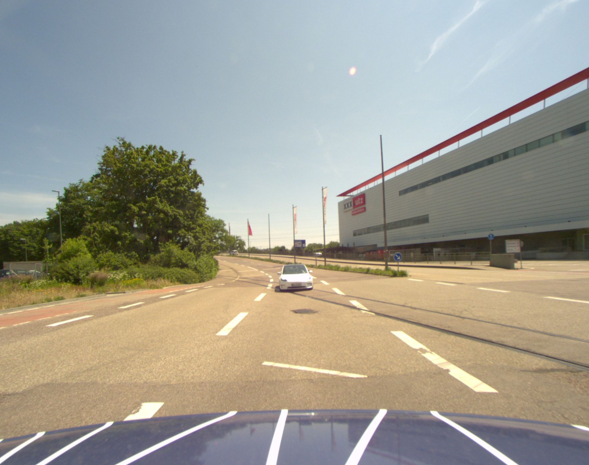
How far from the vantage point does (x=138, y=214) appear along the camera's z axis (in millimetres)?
25919

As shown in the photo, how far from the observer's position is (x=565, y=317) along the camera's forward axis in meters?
7.08

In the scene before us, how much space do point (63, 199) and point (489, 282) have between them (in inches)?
2149

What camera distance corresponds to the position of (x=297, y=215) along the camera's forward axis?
179 ft

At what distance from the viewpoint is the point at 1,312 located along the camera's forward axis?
10.0 metres

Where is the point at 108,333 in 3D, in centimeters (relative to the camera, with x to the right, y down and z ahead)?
(-465, 252, 685)

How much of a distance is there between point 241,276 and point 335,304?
994 inches

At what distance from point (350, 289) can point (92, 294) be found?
14.8 metres

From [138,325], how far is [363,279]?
51.7ft

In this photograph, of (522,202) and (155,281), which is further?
(522,202)

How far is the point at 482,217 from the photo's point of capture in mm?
68525

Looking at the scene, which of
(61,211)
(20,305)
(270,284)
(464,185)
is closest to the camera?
(20,305)

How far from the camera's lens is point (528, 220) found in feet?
194

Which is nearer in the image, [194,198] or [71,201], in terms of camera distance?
[194,198]

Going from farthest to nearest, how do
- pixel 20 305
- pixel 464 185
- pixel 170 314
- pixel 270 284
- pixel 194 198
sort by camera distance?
1. pixel 464 185
2. pixel 194 198
3. pixel 270 284
4. pixel 20 305
5. pixel 170 314

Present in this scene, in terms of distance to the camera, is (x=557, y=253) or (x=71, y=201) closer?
(x=71, y=201)

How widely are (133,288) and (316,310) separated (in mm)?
14594

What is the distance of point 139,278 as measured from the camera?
21182mm

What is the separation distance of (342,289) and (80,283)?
18.7 m

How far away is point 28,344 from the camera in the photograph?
596 centimetres

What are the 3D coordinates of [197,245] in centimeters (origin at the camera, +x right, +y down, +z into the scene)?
(-958, 138, 2805)

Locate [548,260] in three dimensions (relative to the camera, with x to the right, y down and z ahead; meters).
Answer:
(35.49, 4.11, 42.04)

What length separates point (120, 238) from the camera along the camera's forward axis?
2454cm
